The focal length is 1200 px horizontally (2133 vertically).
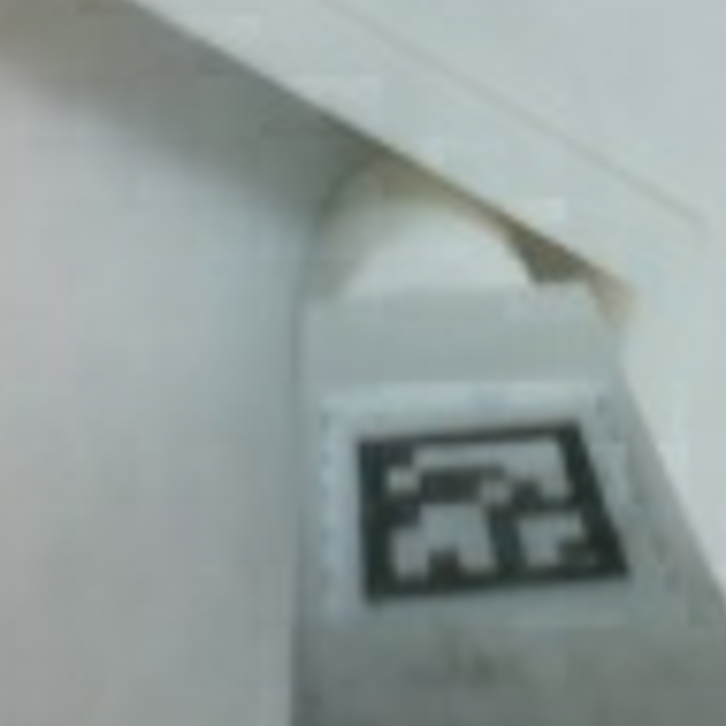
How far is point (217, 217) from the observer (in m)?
0.163

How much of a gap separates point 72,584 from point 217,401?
25mm

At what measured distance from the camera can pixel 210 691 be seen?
0.576 ft

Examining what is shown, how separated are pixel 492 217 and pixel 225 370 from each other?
0.142ft

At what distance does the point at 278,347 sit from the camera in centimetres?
16.7

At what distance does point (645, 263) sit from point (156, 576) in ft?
0.242

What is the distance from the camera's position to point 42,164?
0.529ft

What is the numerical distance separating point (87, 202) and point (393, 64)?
4.9 centimetres

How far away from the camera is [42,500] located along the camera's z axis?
17.0 centimetres

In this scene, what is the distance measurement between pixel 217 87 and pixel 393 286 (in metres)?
0.035

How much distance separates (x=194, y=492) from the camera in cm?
17.0

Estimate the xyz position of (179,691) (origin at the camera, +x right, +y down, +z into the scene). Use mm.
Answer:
(-26, 26, 176)

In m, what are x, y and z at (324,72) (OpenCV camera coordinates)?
(-0.004, -0.018, 0.135)

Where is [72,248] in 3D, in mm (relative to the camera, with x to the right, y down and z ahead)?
(-38, -9, 163)

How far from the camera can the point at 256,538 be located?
0.564 ft

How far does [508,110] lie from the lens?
0.136m

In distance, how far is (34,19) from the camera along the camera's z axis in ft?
0.517

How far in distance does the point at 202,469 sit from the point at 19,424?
0.080 ft
